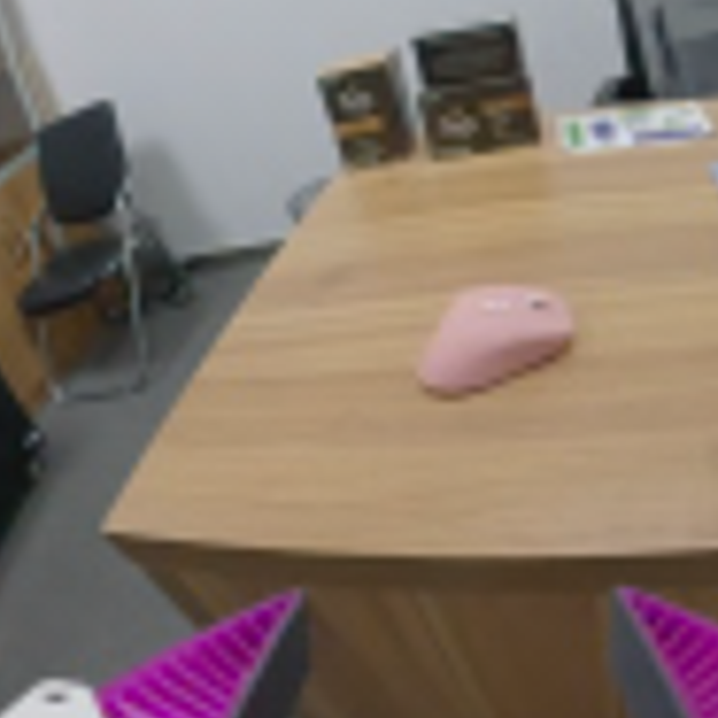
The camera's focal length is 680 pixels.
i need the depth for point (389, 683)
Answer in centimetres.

about 53 centimetres

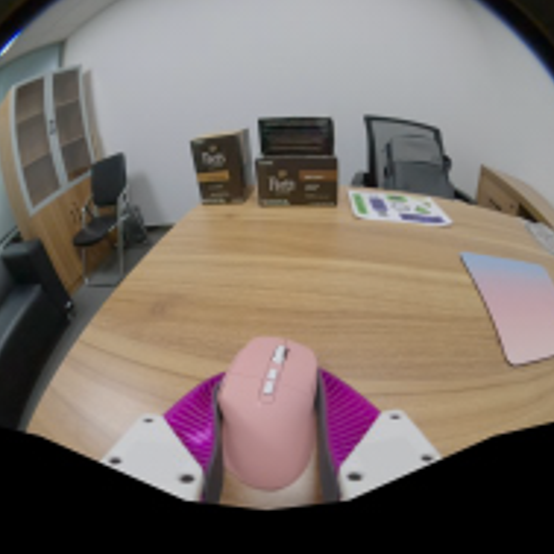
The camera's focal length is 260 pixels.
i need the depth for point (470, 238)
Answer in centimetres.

about 36 centimetres

